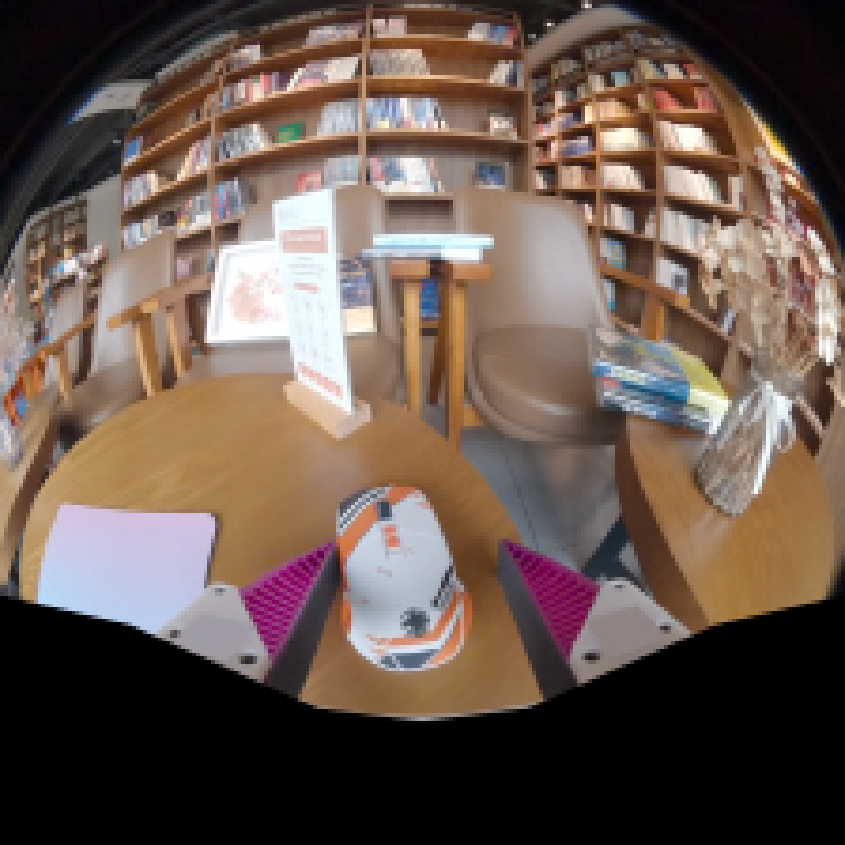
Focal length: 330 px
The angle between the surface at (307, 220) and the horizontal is 90 degrees.
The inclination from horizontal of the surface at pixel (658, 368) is 2 degrees.
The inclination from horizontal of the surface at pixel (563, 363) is 1 degree.
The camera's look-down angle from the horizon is 37 degrees.
